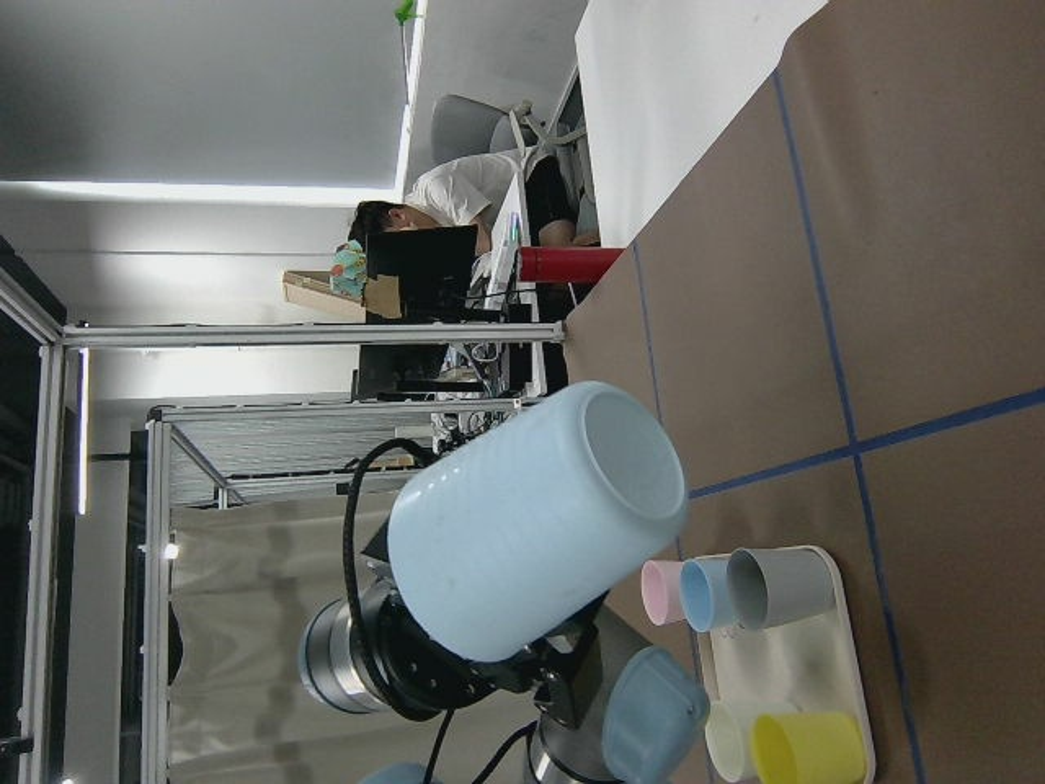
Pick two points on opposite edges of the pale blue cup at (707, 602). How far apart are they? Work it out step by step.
Actual size ≈ 7.4 cm
Edge pixels: (701, 557), (711, 630)
Size in pixels = sqrt((711 - 701)^2 + (630 - 557)^2) = 74 px
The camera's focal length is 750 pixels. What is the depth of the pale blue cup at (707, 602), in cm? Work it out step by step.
Distance from the camera = focal length * actual size / size in pixels = 750 * 7.4 / 74 = 75.0 cm
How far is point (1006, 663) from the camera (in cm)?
53.1
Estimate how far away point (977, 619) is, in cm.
55.7
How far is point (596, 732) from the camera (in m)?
0.447
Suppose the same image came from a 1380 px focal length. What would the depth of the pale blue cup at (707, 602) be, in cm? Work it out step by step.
Distance from the camera = focal length * actual size / size in pixels = 1380 * 7.4 / 74 = 138.0 cm
